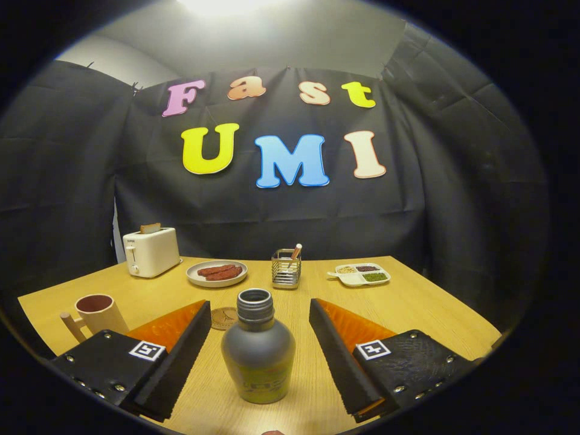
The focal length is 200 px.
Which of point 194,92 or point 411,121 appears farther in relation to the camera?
point 194,92

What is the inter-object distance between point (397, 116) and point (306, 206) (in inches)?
30.06

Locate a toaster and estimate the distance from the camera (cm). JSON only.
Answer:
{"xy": [151, 252], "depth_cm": 51.2}

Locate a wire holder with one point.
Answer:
(287, 269)

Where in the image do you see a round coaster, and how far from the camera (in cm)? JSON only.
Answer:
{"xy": [224, 318], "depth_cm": 32.1}

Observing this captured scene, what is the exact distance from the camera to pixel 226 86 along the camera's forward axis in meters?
0.908

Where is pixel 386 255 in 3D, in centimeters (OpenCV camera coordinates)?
(44.2, 18.6, 80.3)

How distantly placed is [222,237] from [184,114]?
2.873ft

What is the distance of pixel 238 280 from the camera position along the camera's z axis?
1.684 feet

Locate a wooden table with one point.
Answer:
(433, 315)

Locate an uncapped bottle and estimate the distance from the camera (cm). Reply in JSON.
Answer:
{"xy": [258, 356], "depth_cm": 10.0}

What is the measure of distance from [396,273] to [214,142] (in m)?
1.011

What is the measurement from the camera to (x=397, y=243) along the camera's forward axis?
2.606 feet

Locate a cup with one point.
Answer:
(96, 313)

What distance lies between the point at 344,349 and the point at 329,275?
0.510 metres

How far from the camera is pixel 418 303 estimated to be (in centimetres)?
33.5

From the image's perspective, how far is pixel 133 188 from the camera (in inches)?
35.52

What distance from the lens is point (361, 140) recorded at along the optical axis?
841 millimetres

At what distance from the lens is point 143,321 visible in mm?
262

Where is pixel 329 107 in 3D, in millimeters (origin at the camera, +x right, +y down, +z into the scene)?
(226, -652, 864)

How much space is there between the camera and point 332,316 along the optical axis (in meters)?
0.116

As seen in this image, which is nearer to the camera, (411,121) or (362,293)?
(362,293)

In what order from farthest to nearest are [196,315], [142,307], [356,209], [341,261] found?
1. [356,209]
2. [341,261]
3. [142,307]
4. [196,315]
